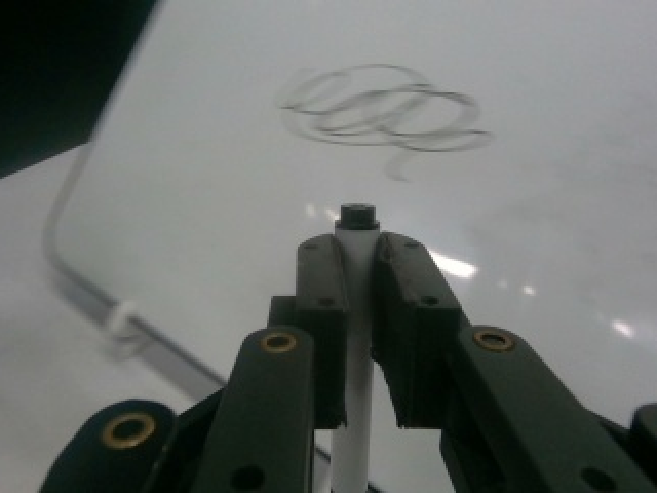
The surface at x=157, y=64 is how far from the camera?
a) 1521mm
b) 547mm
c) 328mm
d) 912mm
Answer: c
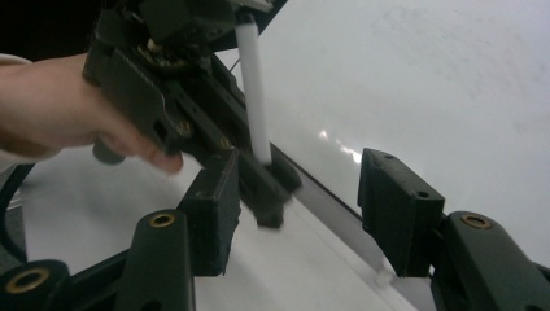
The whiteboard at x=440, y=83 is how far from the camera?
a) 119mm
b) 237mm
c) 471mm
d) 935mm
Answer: b
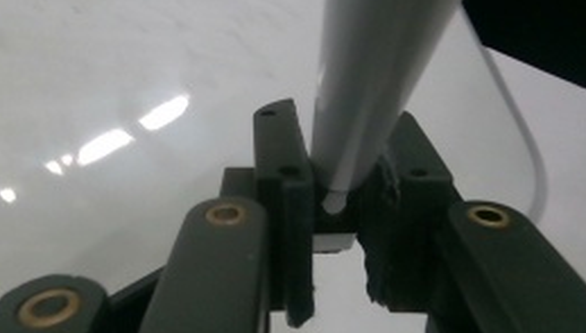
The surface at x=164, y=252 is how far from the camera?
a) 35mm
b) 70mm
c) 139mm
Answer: c
